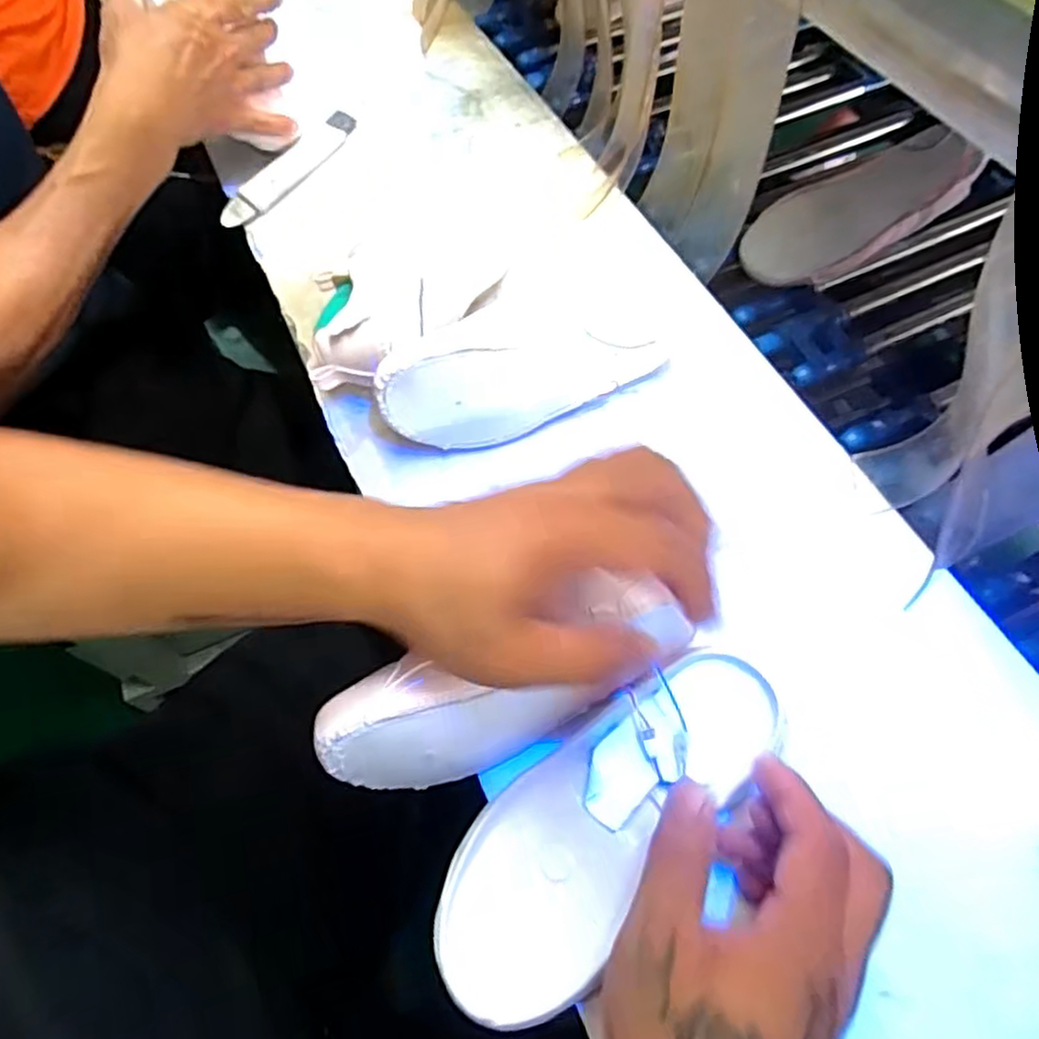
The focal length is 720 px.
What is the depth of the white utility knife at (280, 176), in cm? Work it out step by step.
Opposite edges: (223, 225), (352, 117)
Physical size parallel to the image plane ≈ 14.7 cm
Apparent size = √((352 − 223)² + (225 − 117)²) = 168 px
Distance from the camera = focal length × physical size ÷ apparent size = 720 × 14.7 ÷ 168 = 63.0 cm
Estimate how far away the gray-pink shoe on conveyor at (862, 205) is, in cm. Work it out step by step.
Opposite edges: (744, 269), (986, 156)
Physical size parallel to the image plane ≈ 21.9 cm
Apparent size = √((986 − 744)² + (269 − 156)²) = 267 px
Distance from the camera = focal length × physical size ÷ apparent size = 720 × 21.9 ÷ 267 = 59.1 cm
